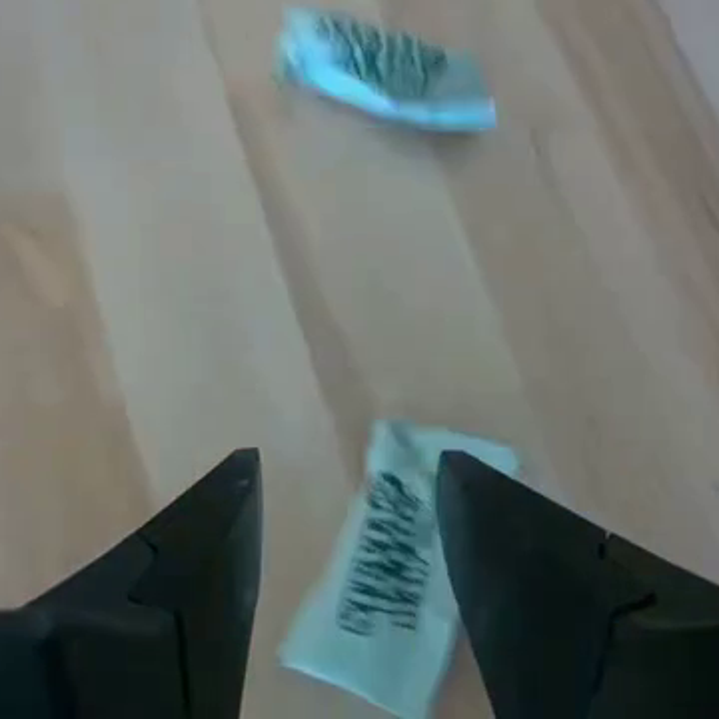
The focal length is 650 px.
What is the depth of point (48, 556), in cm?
13.9
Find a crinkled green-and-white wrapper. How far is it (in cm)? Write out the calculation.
Position in the image: (388, 72)
Edge pixels: (279, 38), (494, 108)
Apparent size = sqrt((494 - 279)^2 + (108 - 38)^2) = 226 px
True size ≈ 5.7 cm
Distance from the camera = focal length * true size / apparent size = 650 * 5.7 / 226 = 16.4 cm
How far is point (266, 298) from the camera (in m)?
0.153
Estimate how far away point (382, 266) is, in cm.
15.6
